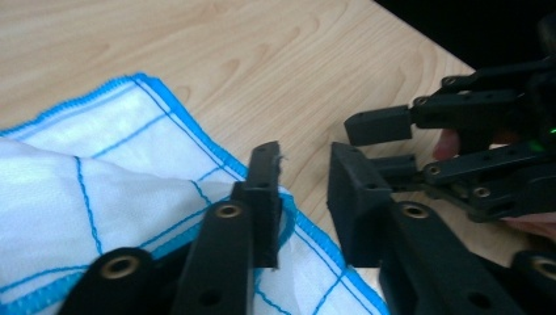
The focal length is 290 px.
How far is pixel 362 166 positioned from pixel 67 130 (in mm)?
162

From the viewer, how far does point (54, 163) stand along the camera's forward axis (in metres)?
0.14

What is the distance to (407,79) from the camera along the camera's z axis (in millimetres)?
274

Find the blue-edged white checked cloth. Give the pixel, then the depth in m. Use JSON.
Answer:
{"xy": [99, 171], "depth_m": 0.143}

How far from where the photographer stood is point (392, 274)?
70 mm

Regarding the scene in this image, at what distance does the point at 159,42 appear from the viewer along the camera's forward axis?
0.706 ft

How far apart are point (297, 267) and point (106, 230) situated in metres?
0.09

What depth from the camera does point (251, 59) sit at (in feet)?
0.76

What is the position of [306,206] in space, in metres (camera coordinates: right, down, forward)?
(0.017, 0.030, 0.172)

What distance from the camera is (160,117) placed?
6.99 inches

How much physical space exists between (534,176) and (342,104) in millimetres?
136

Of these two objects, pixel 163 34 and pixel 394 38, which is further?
pixel 394 38

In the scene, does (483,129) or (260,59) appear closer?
(483,129)

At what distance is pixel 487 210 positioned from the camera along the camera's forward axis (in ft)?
0.42

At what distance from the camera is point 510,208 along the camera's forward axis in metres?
0.13

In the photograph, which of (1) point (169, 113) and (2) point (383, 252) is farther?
(1) point (169, 113)

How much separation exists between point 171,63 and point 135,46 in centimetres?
2.9

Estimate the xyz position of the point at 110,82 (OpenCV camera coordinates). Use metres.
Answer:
(-0.108, -0.049, 0.182)
